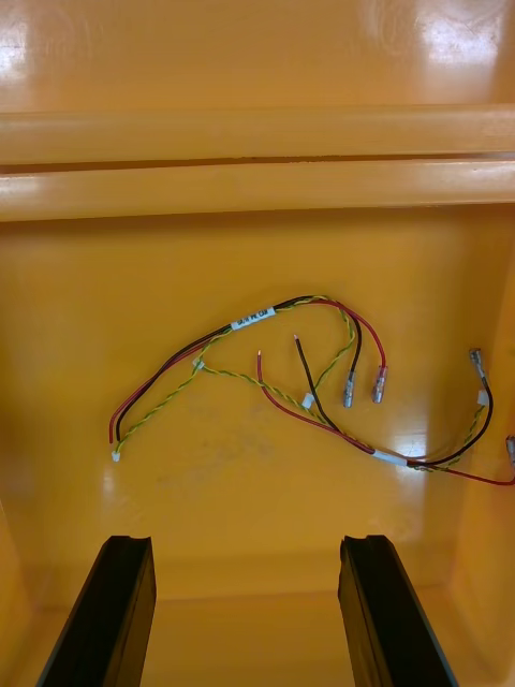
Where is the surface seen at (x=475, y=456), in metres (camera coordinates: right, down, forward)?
(0.143, 0.071, 0.263)

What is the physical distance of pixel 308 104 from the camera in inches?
7.53

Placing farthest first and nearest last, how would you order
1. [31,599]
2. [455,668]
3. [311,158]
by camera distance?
[31,599], [455,668], [311,158]

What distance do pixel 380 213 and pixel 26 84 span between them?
0.172 metres

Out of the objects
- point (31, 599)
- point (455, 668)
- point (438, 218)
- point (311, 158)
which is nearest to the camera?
point (311, 158)

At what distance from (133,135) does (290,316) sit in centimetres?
12.0

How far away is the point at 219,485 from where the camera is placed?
264 millimetres

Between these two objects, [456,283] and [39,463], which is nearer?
[456,283]

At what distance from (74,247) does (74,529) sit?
182 millimetres

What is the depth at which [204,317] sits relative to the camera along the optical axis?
224 millimetres

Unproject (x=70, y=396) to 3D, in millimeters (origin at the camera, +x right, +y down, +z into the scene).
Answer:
(-100, 30, 237)

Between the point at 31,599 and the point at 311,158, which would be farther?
the point at 31,599

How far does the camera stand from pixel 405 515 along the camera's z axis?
0.281 meters

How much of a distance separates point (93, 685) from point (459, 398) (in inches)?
9.35

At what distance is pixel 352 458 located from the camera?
0.261m

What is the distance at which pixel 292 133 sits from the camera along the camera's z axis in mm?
138

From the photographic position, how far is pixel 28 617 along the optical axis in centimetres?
28.8

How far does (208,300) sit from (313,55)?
0.121 meters

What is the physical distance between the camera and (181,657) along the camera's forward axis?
0.884 feet

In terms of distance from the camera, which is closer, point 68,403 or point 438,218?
point 438,218

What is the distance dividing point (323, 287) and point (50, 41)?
0.536ft

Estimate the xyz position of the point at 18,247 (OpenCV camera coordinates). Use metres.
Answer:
(-0.113, -0.047, 0.207)

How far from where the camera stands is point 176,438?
0.250m
